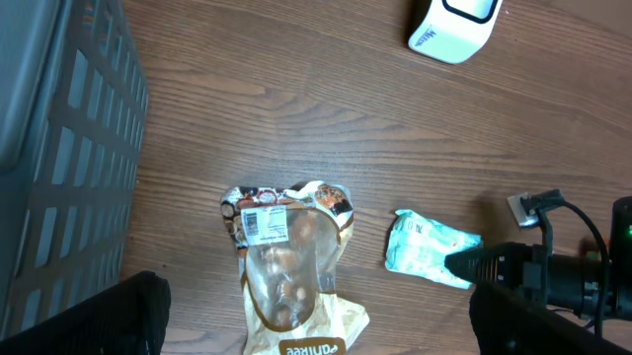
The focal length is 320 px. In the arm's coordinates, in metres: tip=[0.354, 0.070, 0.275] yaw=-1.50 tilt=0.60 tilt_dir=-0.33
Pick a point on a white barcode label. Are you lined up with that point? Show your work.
White barcode label: pixel (264, 220)
Spot straight below the gripper: (254, 231)
Offset right in the picture ~ 0.010 m
Offset up in the picture ~ 0.011 m
Picture right, in the arm's axes = (cos(yaw), sin(yaw)) = (cos(-1.50), sin(-1.50)) = (0.071, -0.997)
Picture up, in the arm's axes = (-sin(yaw), cos(yaw)) = (0.997, 0.071)
Move = offset right * picture right + offset up * picture up = 0.010 * (0.071, -0.997) + 0.011 * (0.997, 0.071) = (0.012, -0.009) m
Target = tip + move = (0.354, 0.070) + (0.012, -0.009) = (0.366, 0.061) m
Length of the move = sqrt(0.012**2 + (-0.009)**2) = 0.015 m
Lined up (within 0.02 m)? 0.015 < 0.02, so yes
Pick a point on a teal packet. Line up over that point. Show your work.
Teal packet: pixel (425, 241)
Spot straight below the gripper: (254, 231)
Offset right in the picture ~ 0.207 m
Offset up in the picture ~ -0.014 m
Picture right, in the arm's axes = (cos(yaw), sin(yaw)) = (cos(-1.50), sin(-1.50)) = (0.071, -0.997)
Picture up, in the arm's axes = (-sin(yaw), cos(yaw)) = (0.997, 0.071)
Move = offset right * picture right + offset up * picture up = 0.207 * (0.071, -0.997) + (-0.014) * (0.997, 0.071) = (0.001, -0.207) m
Target = tip + move = (0.354, 0.070) + (0.001, -0.207) = (0.355, -0.137) m
Length of the move = sqrt(0.001**2 + (-0.207)**2) = 0.207 m
Lined up before the move (within 0.02 m)? 0.207 >= 0.02, so no
